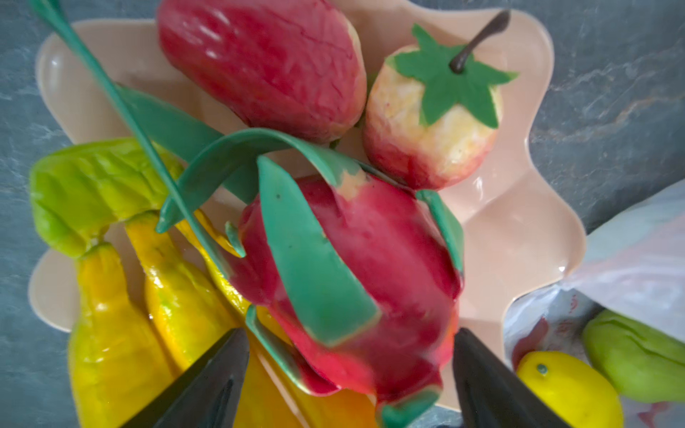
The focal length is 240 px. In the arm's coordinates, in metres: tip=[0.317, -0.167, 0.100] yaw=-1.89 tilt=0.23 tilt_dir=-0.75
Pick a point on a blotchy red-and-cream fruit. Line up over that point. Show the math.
Blotchy red-and-cream fruit: at (272, 55)
Spot straight below the gripper: (345, 345)
Offset right in the image ≈ -0.023 m
Offset up in the image ≈ 0.097 m
Image right, in the arm's axes = (cos(yaw), sin(yaw)) = (cos(-1.89), sin(-1.89)) = (-0.314, -0.949)
Image up, in the arm's axes = (-sin(yaw), cos(yaw)) = (0.949, -0.314)
Move = offset right × image right + offset up × image up = -0.023 × (-0.314, -0.949) + 0.097 × (0.949, -0.314) = (0.099, -0.009) m
New position = tip + move = (0.317, -0.167) + (0.099, -0.009) = (0.416, -0.176) m
Length of the move = √(0.099² + (-0.009)²) = 0.099 m
Lined up before moving (within 0.02 m)? 0.099 ≥ 0.02, so no
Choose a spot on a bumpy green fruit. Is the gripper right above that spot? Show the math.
Bumpy green fruit: at (624, 363)
Spot straight below the gripper: (345, 345)
Offset right in the image ≈ 0.222 m
Offset up in the image ≈ -0.082 m
Image right, in the arm's axes = (cos(yaw), sin(yaw)) = (cos(-1.89), sin(-1.89)) = (-0.314, -0.949)
Image up, in the arm's axes = (-sin(yaw), cos(yaw)) = (0.949, -0.314)
Move = offset right × image right + offset up × image up = 0.222 × (-0.314, -0.949) + (-0.082) × (0.949, -0.314) = (-0.148, -0.185) m
New position = tip + move = (0.317, -0.167) + (-0.148, -0.185) = (0.169, -0.352) m
Length of the move = √((-0.148)² + (-0.185)²) = 0.237 m
Lined up (within 0.02 m)? 0.237 ≥ 0.02, so no
